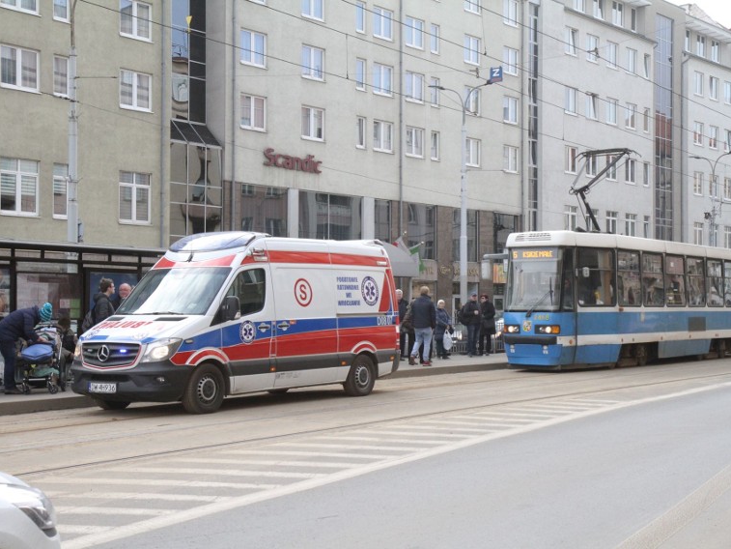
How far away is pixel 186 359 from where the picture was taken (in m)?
13.9

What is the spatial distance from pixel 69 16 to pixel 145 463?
27.4m

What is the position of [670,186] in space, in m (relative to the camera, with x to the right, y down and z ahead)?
(19.64, -5.69, 65.32)

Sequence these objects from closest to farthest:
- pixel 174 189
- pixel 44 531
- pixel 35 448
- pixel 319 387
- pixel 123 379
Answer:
pixel 44 531 < pixel 35 448 < pixel 123 379 < pixel 319 387 < pixel 174 189

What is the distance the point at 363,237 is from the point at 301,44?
846 cm

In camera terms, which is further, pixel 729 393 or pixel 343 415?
pixel 729 393

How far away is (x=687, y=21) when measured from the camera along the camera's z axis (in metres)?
66.4

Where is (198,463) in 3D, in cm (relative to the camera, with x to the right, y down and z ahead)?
(-156, 177, 955)

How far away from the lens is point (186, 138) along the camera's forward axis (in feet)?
123

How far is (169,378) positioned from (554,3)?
45894mm

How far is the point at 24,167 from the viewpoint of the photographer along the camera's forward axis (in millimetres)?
32893

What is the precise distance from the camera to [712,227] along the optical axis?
53084 millimetres

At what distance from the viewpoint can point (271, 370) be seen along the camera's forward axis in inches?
598

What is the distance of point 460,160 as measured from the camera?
4907 centimetres

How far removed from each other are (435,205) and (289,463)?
38803 millimetres

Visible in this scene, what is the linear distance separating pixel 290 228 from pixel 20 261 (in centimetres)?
2430

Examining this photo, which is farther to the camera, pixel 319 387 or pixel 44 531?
pixel 319 387

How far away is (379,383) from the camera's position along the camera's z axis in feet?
67.9

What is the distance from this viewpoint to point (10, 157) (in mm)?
32460

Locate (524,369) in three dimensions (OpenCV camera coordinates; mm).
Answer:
(4037, 2410, 25763)

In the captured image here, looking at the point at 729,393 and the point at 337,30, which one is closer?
the point at 729,393

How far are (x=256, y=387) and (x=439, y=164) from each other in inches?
1344

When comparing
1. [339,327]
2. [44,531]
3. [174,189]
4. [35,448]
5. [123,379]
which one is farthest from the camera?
[174,189]
